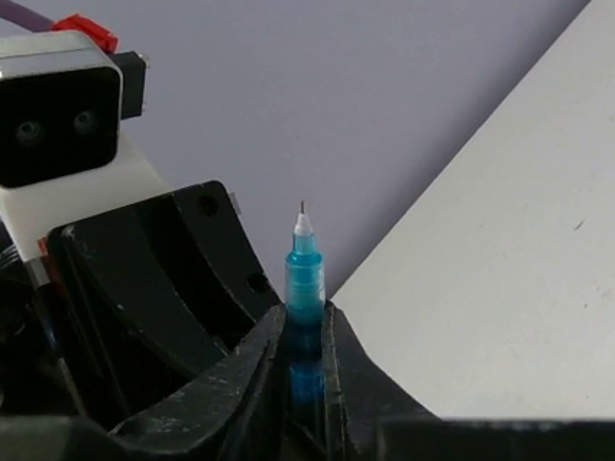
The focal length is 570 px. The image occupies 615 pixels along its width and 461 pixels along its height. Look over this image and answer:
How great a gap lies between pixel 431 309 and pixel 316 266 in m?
0.497

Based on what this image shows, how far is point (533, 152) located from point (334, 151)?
22.7cm

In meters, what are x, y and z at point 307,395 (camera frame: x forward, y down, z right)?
(0.151, 0.044, 0.000)

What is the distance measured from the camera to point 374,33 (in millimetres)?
646

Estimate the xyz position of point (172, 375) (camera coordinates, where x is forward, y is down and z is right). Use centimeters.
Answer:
(17.5, 4.5, -4.1)

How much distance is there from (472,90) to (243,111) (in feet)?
0.941

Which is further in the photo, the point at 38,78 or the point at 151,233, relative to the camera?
the point at 151,233

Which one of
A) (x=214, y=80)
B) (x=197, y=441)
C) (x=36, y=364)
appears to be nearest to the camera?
(x=197, y=441)

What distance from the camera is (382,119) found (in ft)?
2.268

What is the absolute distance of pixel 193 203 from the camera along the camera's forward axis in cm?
19.6

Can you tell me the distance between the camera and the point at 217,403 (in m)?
0.085

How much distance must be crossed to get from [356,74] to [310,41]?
0.221ft

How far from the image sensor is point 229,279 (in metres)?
0.187

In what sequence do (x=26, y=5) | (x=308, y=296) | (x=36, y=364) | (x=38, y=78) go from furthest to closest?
(x=26, y=5), (x=36, y=364), (x=38, y=78), (x=308, y=296)

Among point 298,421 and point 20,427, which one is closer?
point 20,427

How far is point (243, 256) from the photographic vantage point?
196 millimetres

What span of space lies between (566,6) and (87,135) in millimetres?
683

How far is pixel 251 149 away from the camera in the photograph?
26.11 inches

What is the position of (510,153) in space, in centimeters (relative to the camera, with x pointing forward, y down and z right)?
(64.2, -8.7, 23.0)

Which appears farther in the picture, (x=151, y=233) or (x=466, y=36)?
(x=466, y=36)

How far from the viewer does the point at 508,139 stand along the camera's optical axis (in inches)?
25.74

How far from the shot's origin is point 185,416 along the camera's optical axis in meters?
0.080

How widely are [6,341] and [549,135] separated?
55.7 centimetres
